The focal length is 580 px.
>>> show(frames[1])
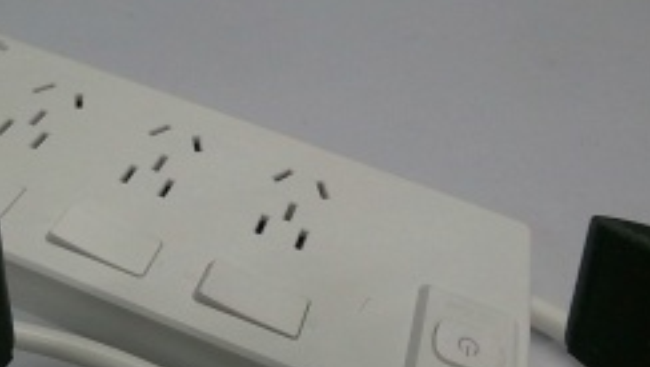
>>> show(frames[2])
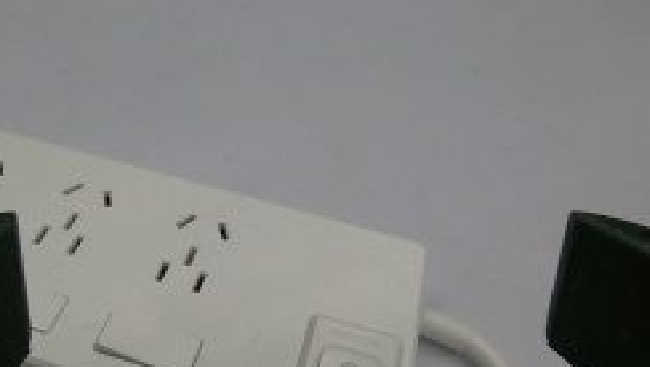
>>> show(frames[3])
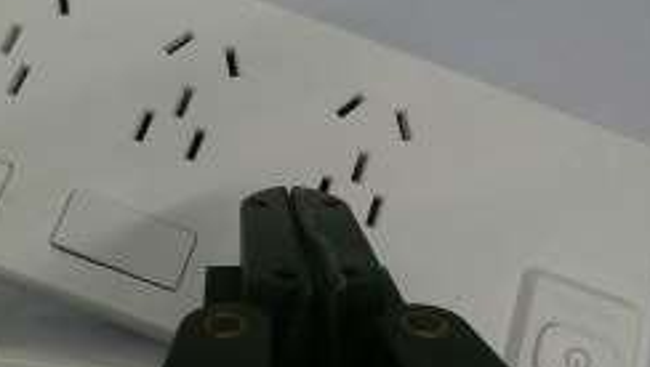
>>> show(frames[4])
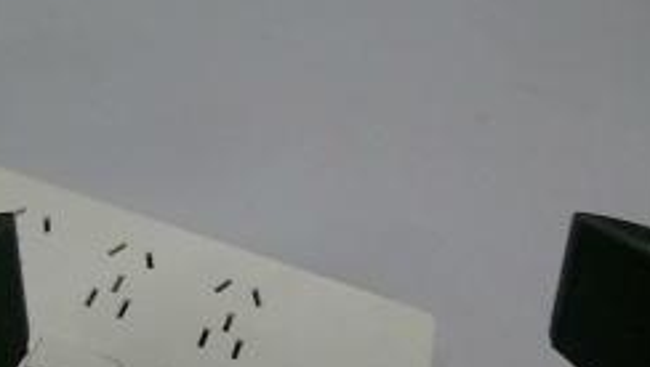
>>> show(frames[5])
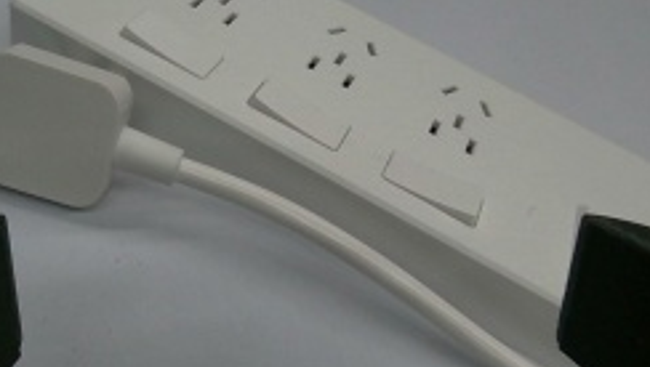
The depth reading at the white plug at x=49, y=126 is 136 mm.
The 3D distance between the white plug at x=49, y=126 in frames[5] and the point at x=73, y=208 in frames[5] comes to 25 mm.
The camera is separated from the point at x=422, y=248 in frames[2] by 206 mm.
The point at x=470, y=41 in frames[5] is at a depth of 280 mm.
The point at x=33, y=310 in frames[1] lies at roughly 151 mm from the camera.
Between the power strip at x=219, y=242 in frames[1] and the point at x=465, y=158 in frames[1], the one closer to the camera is the power strip at x=219, y=242 in frames[1].
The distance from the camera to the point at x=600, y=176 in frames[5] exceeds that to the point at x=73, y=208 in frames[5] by 52 mm.
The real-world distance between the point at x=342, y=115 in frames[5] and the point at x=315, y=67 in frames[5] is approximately 22 mm.
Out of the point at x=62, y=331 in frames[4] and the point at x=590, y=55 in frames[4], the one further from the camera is the point at x=590, y=55 in frames[4].
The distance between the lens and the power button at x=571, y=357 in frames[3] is 130 mm.
